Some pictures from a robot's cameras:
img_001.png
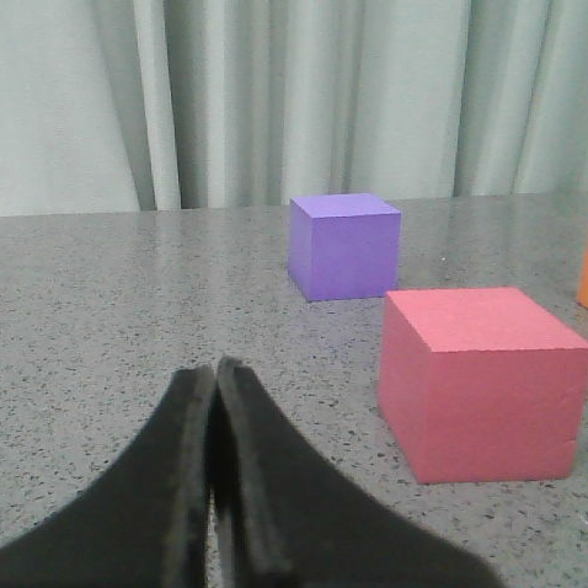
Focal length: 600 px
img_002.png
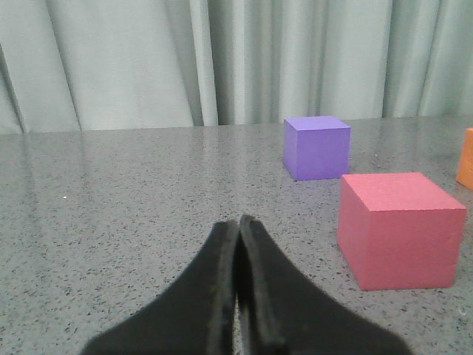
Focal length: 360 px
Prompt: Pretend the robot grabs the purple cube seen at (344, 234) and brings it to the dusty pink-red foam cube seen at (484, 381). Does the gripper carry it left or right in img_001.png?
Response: right

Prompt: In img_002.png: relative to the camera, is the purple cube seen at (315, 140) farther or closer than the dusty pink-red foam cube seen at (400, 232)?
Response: farther

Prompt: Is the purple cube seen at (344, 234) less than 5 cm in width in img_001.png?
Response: no

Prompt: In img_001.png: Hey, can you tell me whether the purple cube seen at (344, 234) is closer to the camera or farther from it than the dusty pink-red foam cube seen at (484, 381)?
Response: farther

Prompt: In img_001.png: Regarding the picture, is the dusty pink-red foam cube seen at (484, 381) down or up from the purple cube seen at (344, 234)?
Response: down

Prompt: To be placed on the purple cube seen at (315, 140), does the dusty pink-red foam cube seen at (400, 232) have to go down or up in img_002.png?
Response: up

